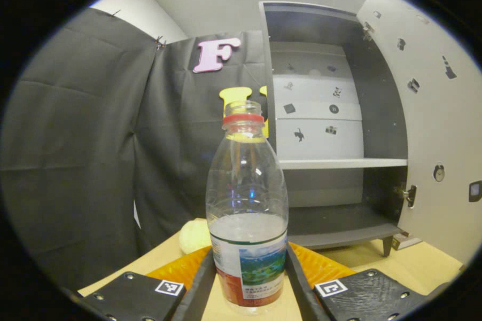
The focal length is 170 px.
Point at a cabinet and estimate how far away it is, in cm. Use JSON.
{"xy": [337, 126], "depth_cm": 59.7}
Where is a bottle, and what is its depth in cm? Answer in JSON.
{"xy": [247, 201], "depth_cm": 9.8}
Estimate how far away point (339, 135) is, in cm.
59.8
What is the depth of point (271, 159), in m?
0.110
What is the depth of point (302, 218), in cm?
47.8
